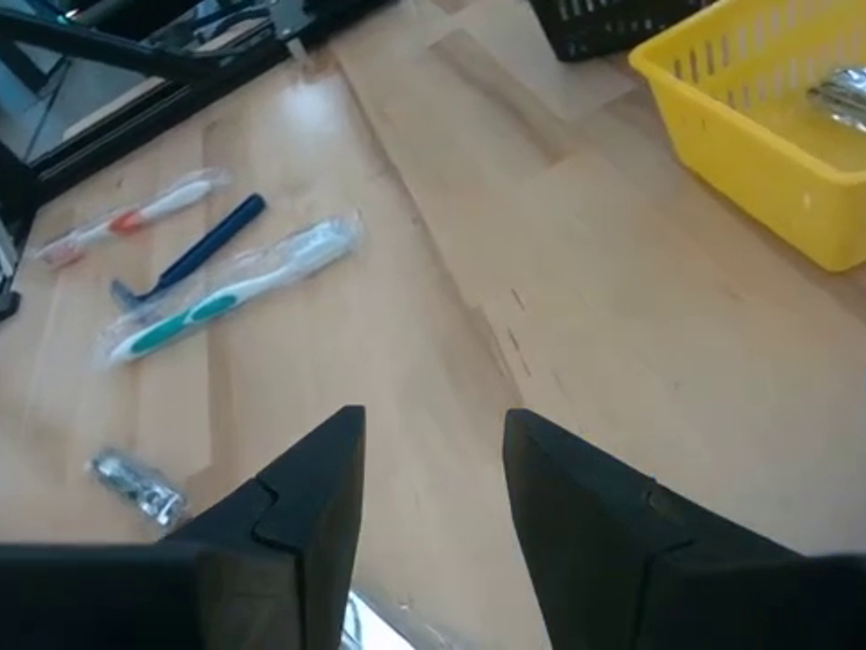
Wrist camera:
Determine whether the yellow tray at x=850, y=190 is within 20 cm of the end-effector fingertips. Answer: Yes.
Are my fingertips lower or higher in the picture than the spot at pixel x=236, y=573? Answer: Higher.
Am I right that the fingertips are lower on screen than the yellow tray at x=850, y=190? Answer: Yes.
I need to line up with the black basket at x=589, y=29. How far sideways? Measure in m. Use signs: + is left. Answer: -0.100
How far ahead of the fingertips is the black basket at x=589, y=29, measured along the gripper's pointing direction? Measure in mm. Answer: 268
